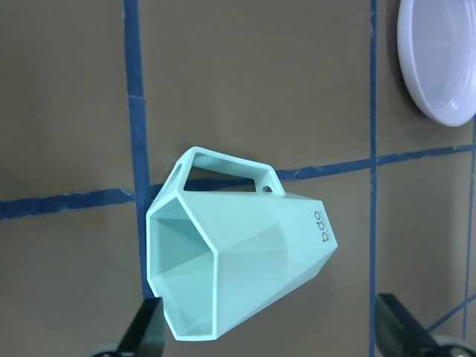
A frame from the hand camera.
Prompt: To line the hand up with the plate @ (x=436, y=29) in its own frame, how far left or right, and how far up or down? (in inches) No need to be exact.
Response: Move 8 inches to the right and 8 inches up.

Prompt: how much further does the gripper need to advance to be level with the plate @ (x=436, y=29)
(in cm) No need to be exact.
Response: Close to 27 centimetres.

